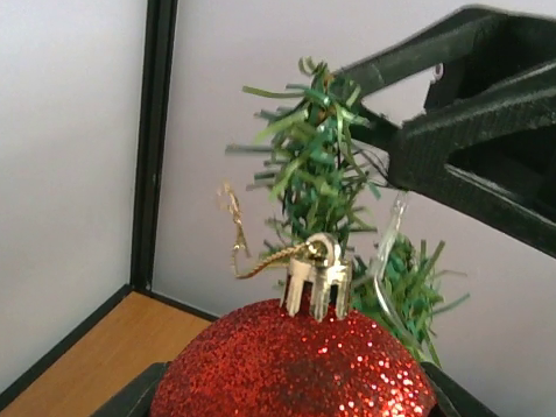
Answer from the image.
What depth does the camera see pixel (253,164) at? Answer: About 688 millimetres from the camera.
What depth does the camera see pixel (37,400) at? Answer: About 554 millimetres from the camera.
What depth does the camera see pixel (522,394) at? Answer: About 682 millimetres from the camera.
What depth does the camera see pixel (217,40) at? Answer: About 635 millimetres from the camera.
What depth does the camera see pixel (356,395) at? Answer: About 71 millimetres from the camera.
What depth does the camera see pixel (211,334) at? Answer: About 82 millimetres from the camera.
